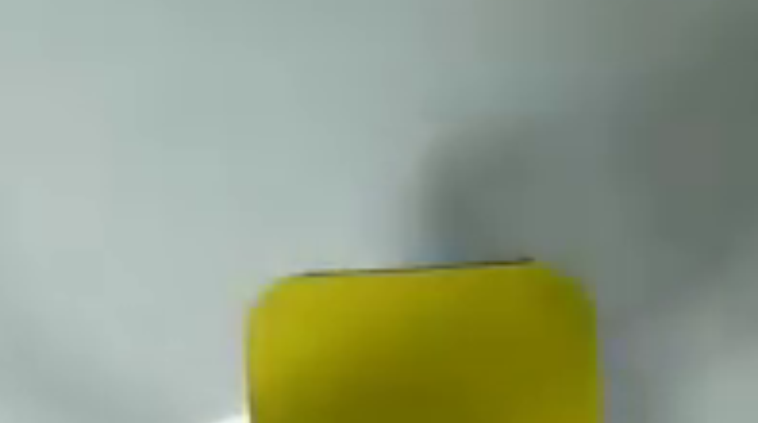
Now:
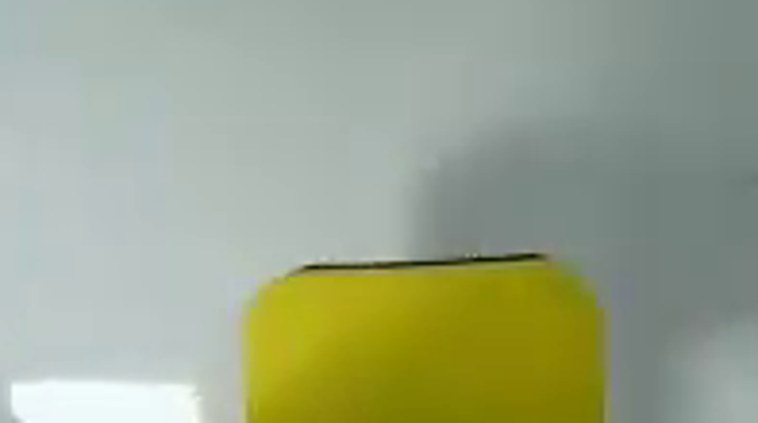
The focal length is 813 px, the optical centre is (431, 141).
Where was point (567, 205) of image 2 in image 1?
out of view
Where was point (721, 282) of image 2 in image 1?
out of view
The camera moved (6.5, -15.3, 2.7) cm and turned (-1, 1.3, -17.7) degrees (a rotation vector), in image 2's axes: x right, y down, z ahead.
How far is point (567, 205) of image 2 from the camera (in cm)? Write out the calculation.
In image 1: out of view, so can't triangulate
Estimated depth: about 17.9 cm
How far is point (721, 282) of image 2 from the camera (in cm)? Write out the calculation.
In image 1: out of view, so can't triangulate
Estimated depth: about 17.7 cm
